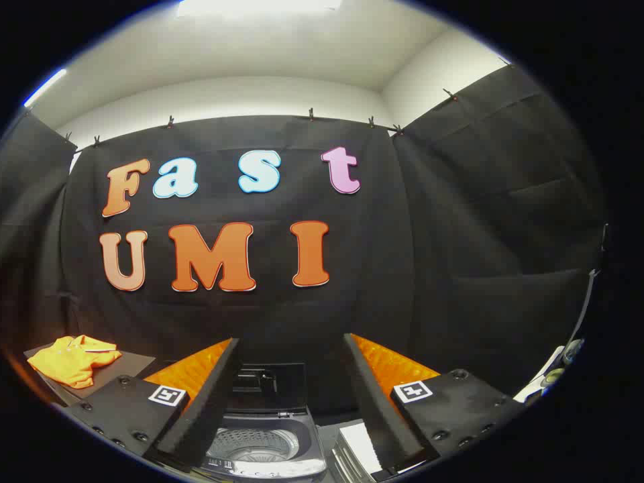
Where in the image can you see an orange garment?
[73, 360]

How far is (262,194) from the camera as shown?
2.979 ft

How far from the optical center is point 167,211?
2.521 feet

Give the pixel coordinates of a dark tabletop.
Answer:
(125, 365)

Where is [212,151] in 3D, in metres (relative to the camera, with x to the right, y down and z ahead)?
(-0.514, -0.515, 0.869)

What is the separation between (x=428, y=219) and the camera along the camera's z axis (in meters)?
1.03

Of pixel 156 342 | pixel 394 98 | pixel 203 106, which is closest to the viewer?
pixel 156 342

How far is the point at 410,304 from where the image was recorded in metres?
1.08

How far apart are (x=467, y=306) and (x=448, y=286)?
0.16 metres

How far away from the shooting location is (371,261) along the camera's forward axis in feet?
3.39

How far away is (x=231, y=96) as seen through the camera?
3.274 ft

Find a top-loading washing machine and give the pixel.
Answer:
(259, 446)

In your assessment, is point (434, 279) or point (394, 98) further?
point (394, 98)

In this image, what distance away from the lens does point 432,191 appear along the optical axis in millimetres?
1014

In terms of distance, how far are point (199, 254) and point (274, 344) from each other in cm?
56.4

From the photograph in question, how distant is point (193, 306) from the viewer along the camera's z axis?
76.1 cm

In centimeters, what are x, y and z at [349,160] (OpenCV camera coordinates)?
(15.5, -48.8, 106.7)

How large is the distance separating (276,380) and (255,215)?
726mm

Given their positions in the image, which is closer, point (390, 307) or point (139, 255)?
point (139, 255)

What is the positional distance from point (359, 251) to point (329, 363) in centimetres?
67.0
